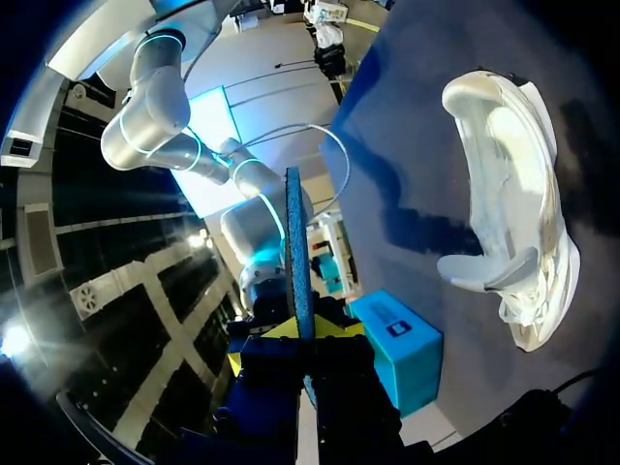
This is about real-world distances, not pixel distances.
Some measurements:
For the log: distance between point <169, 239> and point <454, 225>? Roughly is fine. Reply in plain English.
About 5.25 m apart.
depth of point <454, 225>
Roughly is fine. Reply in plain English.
Close to 0.28 m.
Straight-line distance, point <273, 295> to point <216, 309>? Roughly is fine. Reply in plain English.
Just about 6.00 m.
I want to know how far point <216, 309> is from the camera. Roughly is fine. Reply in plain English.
The depth is 5.25 m.
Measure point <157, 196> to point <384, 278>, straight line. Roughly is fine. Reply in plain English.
Around 5.26 m, point to point.
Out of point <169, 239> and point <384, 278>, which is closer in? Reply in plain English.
Point <384, 278> is the nearer one.
